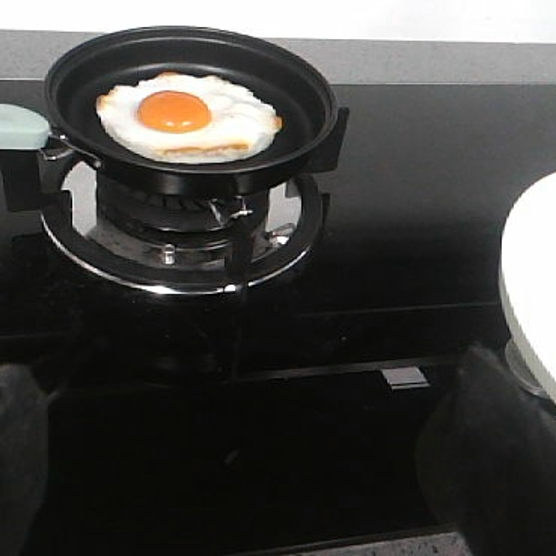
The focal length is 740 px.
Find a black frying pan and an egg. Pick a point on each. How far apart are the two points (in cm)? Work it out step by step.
Black frying pan: pixel (133, 56), depth: about 46.8 cm
Egg: pixel (177, 116), depth: about 41.7 cm
Difference in the image plane: about 5.8 cm
Depth difference = 46.8 - 41.7 = 5.1 cm
Straight-line distance = sqrt(difference in the image plane^2 + depth difference^2) = sqrt(5.8^2 + 5.1^2) = 7.7 cm
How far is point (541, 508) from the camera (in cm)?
8.9
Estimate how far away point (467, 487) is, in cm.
10.7
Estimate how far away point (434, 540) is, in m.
0.322
